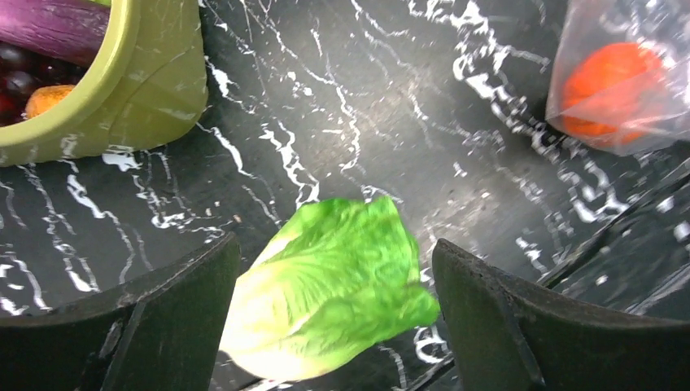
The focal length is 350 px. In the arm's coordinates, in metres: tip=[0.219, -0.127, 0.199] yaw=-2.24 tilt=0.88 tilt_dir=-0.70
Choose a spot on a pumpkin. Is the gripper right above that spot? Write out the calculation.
Pumpkin: pixel (622, 60)
Where the gripper would land: (332, 223)
Gap right in the picture ≈ 0.227 m
Gap up in the picture ≈ 0.127 m
Picture right, in the arm's axes = (cos(yaw), sin(yaw)) = (cos(-2.24), sin(-2.24)) = (-0.620, -0.784)
Picture up, in the arm's axes = (-sin(yaw), cos(yaw)) = (0.784, -0.620)
Move = gap right × picture right + gap up × picture up = 0.227 × (-0.620, -0.784) + 0.127 × (0.784, -0.620) = (-0.041, -0.257) m
New position = tip + move = (0.219, -0.127) + (-0.041, -0.257) = (0.178, -0.384) m
Distance to move = √((-0.041)² + (-0.257)²) = 0.260 m
Lined up (within 0.02 m)? 0.260 ≥ 0.02, so no
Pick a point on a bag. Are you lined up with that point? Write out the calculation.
Bag: pixel (619, 94)
Where the gripper would land: (332, 223)
Gap right in the picture ≈ 0.211 m
Gap up in the picture ≈ 0.096 m
Picture right, in the arm's axes = (cos(yaw), sin(yaw)) = (cos(-2.24), sin(-2.24)) = (-0.620, -0.784)
Picture up, in the arm's axes = (-sin(yaw), cos(yaw)) = (0.784, -0.620)
Move = gap right × picture right + gap up × picture up = 0.211 × (-0.620, -0.784) + 0.096 × (0.784, -0.620) = (-0.056, -0.225) m
New position = tip + move = (0.219, -0.127) + (-0.056, -0.225) = (0.163, -0.352) m
Distance to move = √((-0.056)² + (-0.225)²) = 0.232 m
Lined up (within 0.02 m)? 0.232 ≥ 0.02, so no
